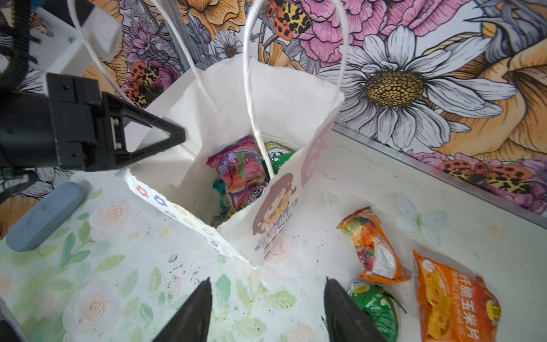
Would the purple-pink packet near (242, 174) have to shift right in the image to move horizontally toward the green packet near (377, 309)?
yes

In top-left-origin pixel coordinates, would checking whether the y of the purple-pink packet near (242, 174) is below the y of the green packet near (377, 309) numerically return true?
yes

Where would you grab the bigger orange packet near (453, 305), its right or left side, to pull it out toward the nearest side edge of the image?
right

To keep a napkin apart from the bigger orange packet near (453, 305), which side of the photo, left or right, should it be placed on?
left

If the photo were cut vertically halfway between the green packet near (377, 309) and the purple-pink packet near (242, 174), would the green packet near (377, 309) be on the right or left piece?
right

